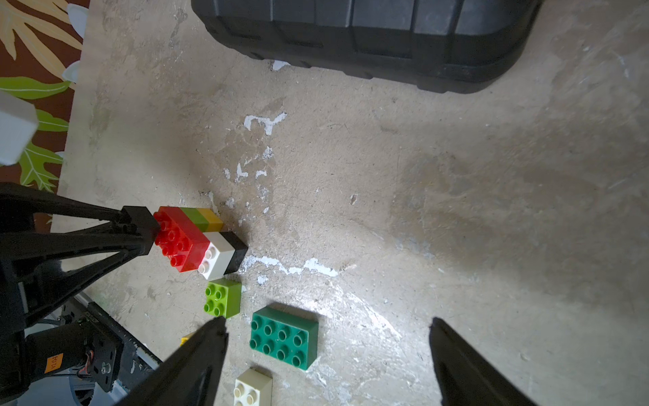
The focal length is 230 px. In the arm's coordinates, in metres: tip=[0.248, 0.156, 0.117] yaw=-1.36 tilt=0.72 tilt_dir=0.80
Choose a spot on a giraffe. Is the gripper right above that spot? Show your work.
Giraffe: pixel (196, 239)
Where the gripper would land: (380, 281)
Gap right in the picture ≈ -0.164 m
Gap up in the picture ≈ 0.030 m
Picture right, in the arm's axes = (cos(yaw), sin(yaw)) = (cos(-1.36), sin(-1.36)) = (0.209, -0.978)
Picture up, in the arm's axes = (-sin(yaw), cos(yaw)) = (0.978, 0.209)
Move = gap right * picture right + gap up * picture up = -0.164 * (0.209, -0.978) + 0.030 * (0.978, 0.209) = (-0.005, 0.167) m
Goal = tip + move = (0.248, 0.156) + (-0.005, 0.167) = (0.243, 0.323) m
Length of the move = sqrt((-0.005)^2 + 0.167^2) = 0.167 m
Lined up (within 0.02 m)? 0.167 >= 0.02, so no
